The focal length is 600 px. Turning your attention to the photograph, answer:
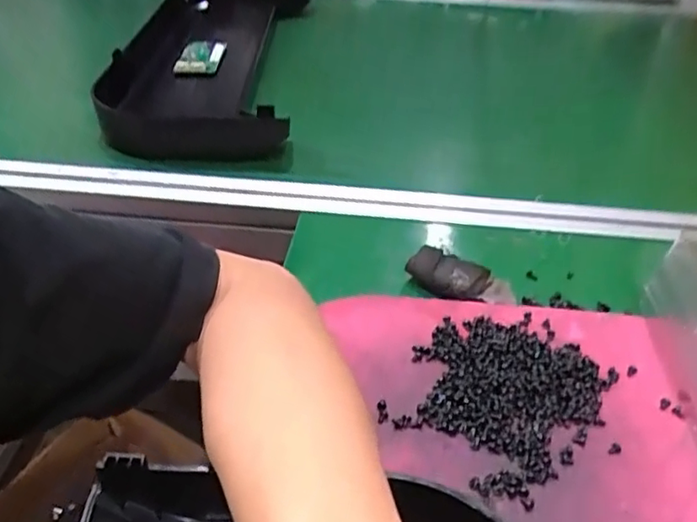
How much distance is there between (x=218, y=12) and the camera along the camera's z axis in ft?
2.969

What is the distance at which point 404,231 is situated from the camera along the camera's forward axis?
18.38 inches

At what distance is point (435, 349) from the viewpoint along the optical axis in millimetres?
354

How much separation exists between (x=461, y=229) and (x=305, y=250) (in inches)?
5.14

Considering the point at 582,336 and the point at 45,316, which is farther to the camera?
the point at 582,336

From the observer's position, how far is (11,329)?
24.0 centimetres

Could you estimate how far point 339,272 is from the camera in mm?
496

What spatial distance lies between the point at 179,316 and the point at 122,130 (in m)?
0.364

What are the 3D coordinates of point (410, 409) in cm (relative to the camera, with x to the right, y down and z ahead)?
(3.3, 7.9, 32.0)

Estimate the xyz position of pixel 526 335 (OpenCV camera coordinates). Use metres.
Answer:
(0.106, 0.044, 0.359)

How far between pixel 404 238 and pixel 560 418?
189 millimetres

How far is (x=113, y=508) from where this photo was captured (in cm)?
25.5

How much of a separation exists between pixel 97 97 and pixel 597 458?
1.668 feet

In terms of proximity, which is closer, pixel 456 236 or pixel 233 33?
pixel 456 236

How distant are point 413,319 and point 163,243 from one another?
157 millimetres

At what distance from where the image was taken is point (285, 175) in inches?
20.81

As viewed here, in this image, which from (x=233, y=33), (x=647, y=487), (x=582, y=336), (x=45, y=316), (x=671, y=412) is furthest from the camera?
(x=233, y=33)

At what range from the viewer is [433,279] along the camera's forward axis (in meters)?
0.401

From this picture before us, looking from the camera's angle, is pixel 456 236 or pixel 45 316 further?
pixel 456 236

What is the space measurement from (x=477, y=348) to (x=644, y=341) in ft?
0.335

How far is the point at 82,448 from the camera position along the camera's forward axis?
94.2 cm

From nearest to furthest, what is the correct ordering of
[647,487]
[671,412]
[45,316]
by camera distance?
[45,316], [647,487], [671,412]

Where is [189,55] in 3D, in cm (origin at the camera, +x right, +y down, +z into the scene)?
(-19.5, -25.3, 73.9)
